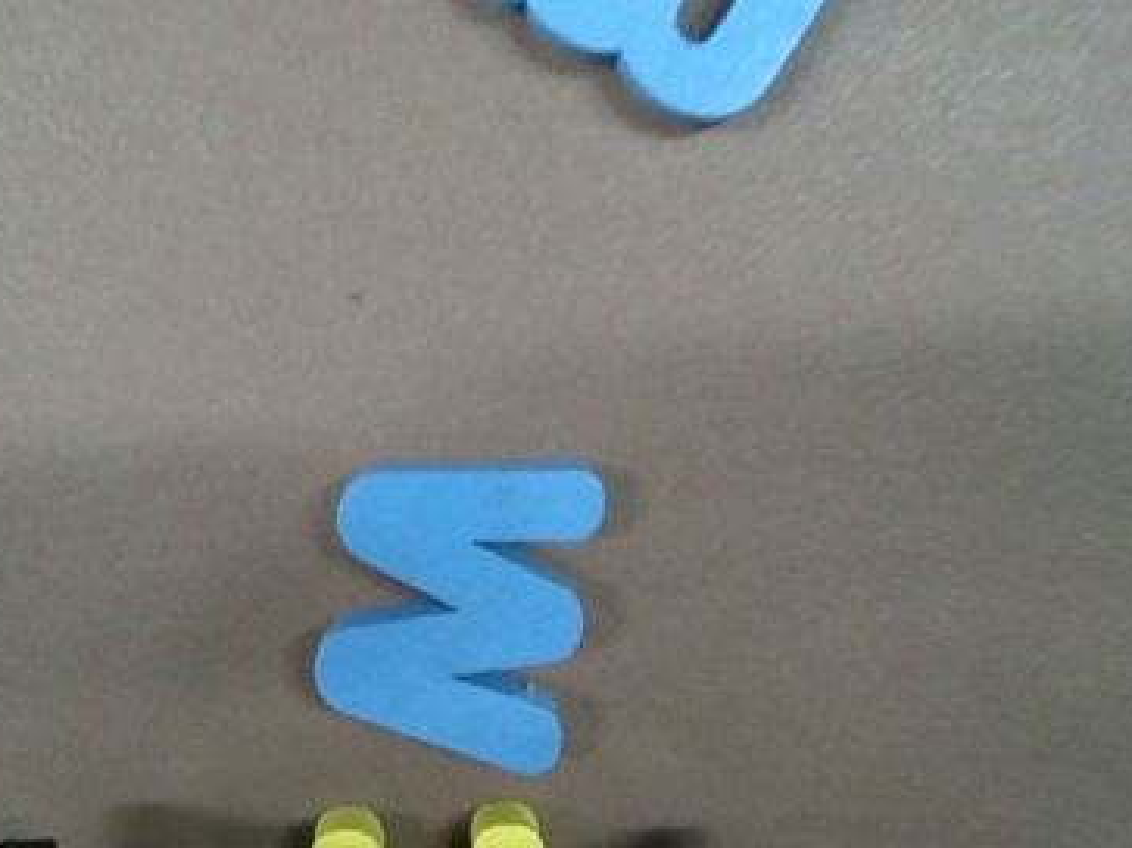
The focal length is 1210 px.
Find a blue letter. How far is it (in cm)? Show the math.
Pixel: (413, 668)
Opposite edges: (430, 743), (478, 467)
Span in pixels = sqrt((478 - 430)**2 + (743 - 467)**2) = 280 px
Real span ~ 3.5 cm
Distance = focal length * real span / span in pixels = 1210 * 3.5 / 280 = 15.1 cm
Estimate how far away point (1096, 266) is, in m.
0.144
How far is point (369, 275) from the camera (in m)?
0.147
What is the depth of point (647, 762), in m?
0.156
